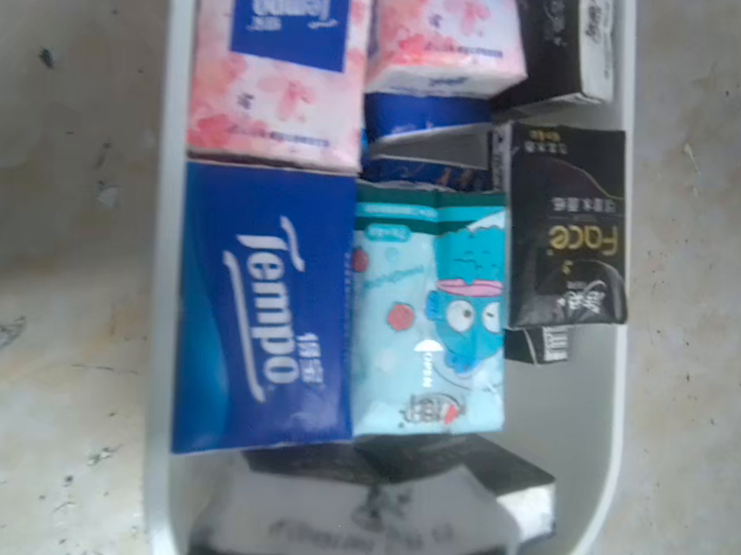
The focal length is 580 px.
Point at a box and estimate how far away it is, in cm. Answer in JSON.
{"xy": [262, 381], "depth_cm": 15.7}
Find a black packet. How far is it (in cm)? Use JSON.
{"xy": [561, 176], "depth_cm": 18.8}
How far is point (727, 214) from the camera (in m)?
0.34
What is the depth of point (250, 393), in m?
0.16
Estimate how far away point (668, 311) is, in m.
0.32
